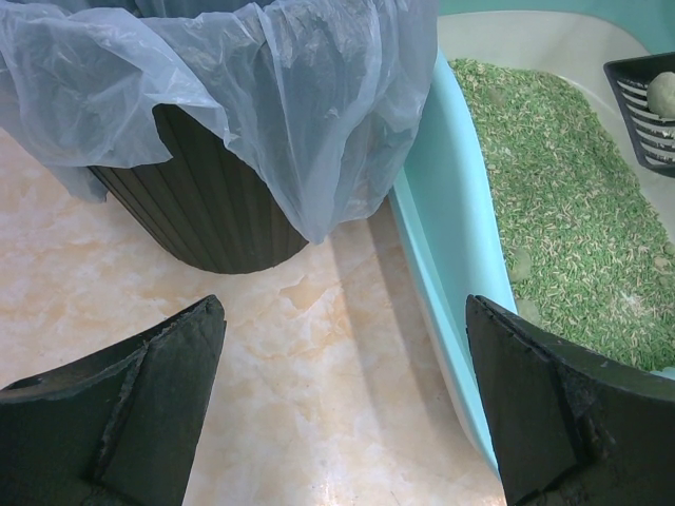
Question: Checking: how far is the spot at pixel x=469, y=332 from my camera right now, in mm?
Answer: 144 mm

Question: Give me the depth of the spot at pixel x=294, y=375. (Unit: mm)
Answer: 353 mm

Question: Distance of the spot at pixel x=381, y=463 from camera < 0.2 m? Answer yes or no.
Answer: No

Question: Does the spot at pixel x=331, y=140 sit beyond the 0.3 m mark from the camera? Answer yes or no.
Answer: No

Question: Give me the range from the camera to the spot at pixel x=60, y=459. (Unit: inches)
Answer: 2.6 in

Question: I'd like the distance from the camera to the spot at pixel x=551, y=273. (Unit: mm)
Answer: 390 mm

